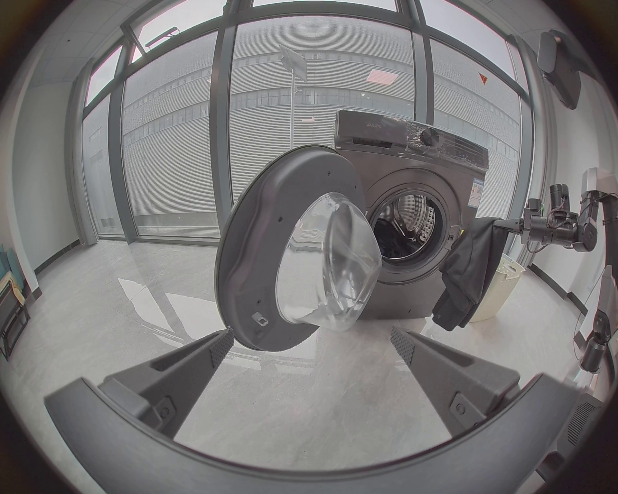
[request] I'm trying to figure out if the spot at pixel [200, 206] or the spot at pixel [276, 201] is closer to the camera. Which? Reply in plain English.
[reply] That's the spot at pixel [276, 201].
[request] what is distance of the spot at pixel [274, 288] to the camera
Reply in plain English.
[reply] 247 millimetres from the camera.
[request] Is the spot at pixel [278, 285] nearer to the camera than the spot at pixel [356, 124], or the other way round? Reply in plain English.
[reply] The spot at pixel [278, 285].
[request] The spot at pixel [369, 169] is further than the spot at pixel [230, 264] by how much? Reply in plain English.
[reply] It's 270 millimetres farther away.
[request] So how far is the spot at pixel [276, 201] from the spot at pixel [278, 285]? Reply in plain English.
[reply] My estimate is 126 millimetres.
